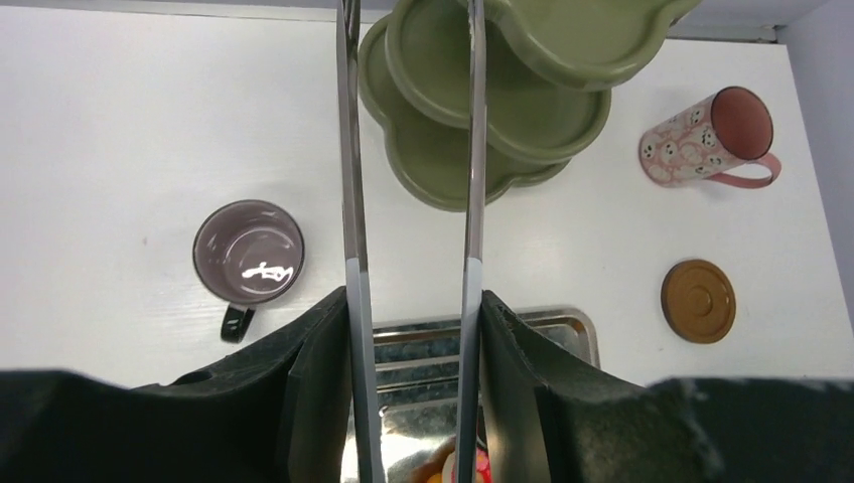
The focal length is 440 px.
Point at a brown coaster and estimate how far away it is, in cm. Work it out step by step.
Position in the image: (698, 296)
Endpoints: (698, 260), (698, 342)
Apparent size = 342 − 260 = 82 px
True size ≈ 10.7 cm
Distance from the camera = focal length × true size ÷ apparent size = 440 × 10.7 ÷ 82 = 57.4 cm
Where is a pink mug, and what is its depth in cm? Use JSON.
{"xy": [716, 138], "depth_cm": 46.9}
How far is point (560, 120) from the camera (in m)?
0.400
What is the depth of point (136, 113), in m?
0.441
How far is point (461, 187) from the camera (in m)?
0.505
